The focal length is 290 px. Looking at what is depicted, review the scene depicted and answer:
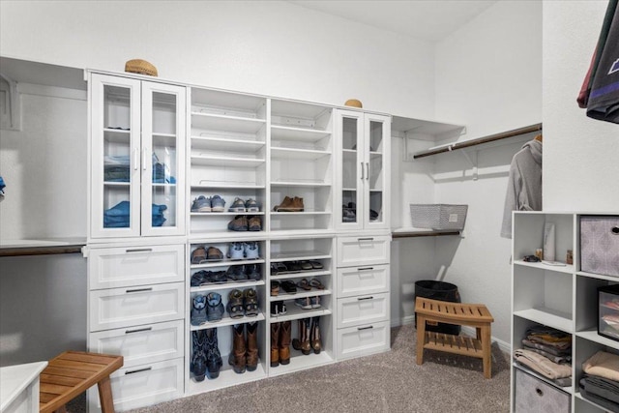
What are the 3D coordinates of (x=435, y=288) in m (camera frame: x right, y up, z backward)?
(1.22, -0.80, -2.82)

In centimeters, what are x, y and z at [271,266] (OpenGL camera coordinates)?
(-29, -45, -220)

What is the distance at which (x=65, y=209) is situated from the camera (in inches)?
77.0

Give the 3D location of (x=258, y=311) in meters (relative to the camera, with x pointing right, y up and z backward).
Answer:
(-0.37, -0.76, -2.11)

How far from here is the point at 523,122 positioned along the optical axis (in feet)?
7.67

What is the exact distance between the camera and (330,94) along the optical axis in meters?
2.69

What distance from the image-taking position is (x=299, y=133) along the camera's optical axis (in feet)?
7.64

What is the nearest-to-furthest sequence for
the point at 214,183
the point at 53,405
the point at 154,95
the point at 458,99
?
the point at 53,405
the point at 154,95
the point at 214,183
the point at 458,99

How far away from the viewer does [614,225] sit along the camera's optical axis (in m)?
1.24

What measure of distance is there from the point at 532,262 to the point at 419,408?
1.05 meters

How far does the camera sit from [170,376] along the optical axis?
5.92 ft

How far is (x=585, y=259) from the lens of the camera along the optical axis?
1.34 m

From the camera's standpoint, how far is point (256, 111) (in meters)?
2.31

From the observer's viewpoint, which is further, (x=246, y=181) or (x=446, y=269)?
(x=446, y=269)

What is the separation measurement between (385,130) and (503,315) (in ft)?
6.11

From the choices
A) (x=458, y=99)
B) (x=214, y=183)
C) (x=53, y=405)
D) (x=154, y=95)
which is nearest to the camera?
(x=53, y=405)

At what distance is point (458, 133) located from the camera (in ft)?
9.49

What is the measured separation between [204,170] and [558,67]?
91.2 inches

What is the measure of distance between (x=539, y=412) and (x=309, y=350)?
1.43 m

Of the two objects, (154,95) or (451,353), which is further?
(451,353)

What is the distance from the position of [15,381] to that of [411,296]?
2958 mm

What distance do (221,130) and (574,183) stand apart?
227 centimetres
